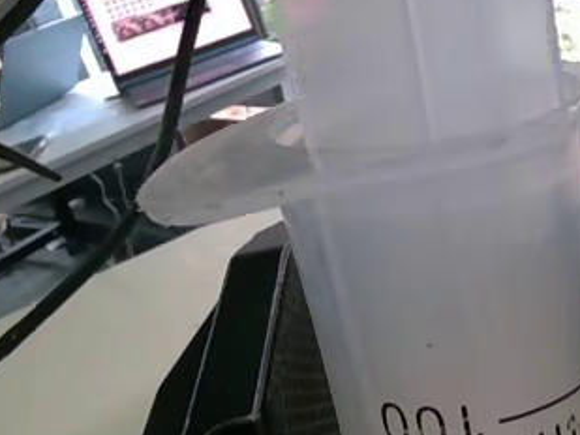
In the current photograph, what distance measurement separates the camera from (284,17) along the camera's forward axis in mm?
70

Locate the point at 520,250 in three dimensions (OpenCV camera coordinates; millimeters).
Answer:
(22, 3, 67)

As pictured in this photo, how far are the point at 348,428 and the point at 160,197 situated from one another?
32mm

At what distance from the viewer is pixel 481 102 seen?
2.56 inches

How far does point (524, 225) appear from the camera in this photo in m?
0.07

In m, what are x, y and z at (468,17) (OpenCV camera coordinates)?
(0.016, -0.018, 0.064)

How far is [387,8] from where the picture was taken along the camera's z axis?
0.212 feet

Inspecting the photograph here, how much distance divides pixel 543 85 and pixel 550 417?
3.4 centimetres

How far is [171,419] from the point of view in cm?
6.7

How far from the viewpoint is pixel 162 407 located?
0.07m

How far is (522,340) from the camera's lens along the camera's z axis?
2.77 inches

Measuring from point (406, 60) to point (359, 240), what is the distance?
0.02 m

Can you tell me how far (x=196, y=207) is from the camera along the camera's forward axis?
75 mm

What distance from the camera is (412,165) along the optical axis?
0.07 m

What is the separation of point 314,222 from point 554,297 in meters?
0.03

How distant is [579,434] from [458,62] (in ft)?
0.13

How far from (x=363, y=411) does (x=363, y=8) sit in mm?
41

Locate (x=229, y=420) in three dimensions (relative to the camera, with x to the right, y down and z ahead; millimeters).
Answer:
(-5, 17, 64)
